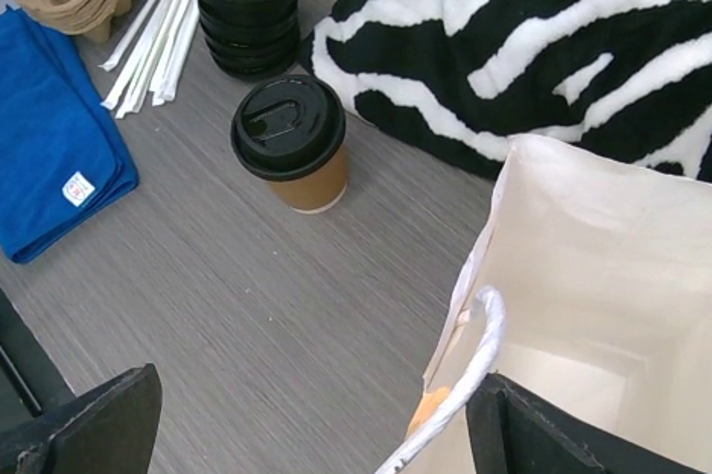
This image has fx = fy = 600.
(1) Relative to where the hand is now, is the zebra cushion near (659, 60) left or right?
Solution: right
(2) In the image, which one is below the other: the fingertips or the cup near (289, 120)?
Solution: the fingertips
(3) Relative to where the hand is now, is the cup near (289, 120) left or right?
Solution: left
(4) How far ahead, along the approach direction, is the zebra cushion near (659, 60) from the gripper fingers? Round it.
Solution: around 24 centimetres
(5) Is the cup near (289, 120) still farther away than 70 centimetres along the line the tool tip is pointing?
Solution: no
